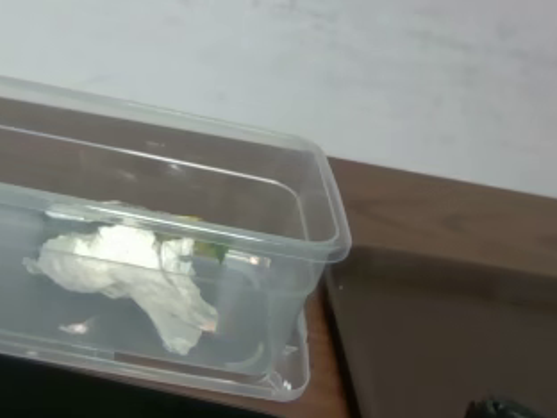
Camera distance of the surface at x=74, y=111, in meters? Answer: ~0.361 m.
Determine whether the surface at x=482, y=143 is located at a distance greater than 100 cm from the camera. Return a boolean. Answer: False
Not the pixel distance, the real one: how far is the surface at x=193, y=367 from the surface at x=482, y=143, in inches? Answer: ~18.3 in.
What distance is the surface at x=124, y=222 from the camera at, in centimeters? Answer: ~26.1 cm.
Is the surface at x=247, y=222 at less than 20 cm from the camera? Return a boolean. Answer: False
